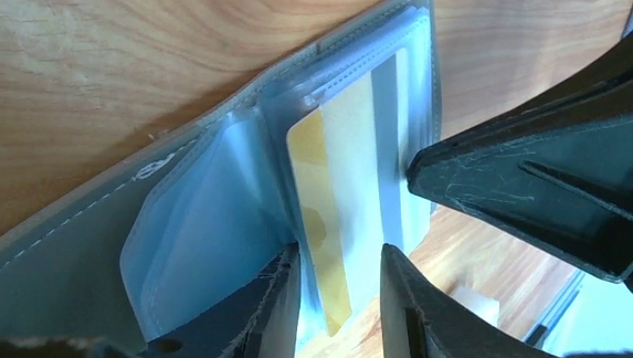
Is the distance from the camera to the surface at (228, 167) smaller than the distance from the camera to the surface at (392, 172)? Return JSON.
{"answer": true}
Determine whether the surface at (176, 125) or the surface at (505, 356) is closer to the camera. Return JSON.
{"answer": "surface at (505, 356)"}
What distance is there between the surface at (176, 125) and the surface at (228, 167) in mm? Return JSON.
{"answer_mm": 17}
How far do you reckon the surface at (505, 356) is from the surface at (392, 172) in mm? Return JSON.
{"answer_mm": 96}
Please give distance of the surface at (63, 242) from the surface at (193, 262). (in mm) Return JSON.
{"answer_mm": 32}
